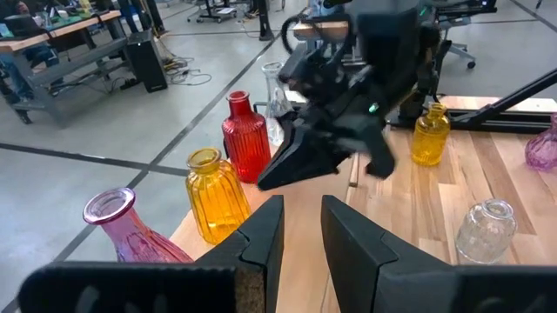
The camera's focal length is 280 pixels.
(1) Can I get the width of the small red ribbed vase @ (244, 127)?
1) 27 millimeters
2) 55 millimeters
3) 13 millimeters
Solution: 2
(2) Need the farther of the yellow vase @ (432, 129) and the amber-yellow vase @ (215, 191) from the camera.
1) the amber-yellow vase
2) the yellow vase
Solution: 2
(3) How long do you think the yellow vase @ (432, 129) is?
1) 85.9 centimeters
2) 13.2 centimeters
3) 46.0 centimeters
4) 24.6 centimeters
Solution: 2
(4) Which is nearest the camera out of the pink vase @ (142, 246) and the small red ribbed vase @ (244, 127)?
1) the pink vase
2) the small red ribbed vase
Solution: 1
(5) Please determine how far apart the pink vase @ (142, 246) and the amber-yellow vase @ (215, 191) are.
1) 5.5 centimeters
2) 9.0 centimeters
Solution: 2
